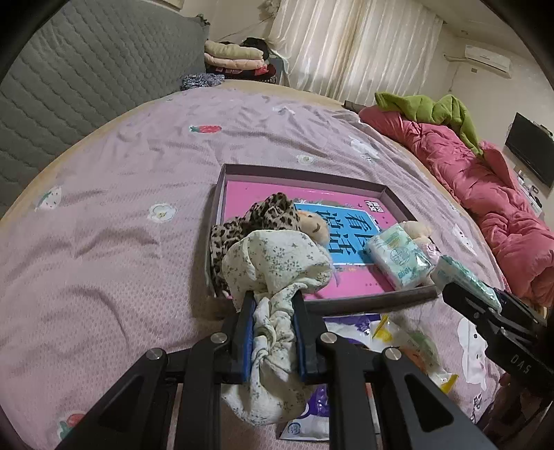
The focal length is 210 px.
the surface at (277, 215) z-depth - 18 centimeters
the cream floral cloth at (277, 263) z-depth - 11 centimeters
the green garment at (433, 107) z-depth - 70 centimeters
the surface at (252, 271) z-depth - 11 centimeters
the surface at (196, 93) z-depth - 64 centimeters
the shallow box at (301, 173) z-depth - 33 centimeters
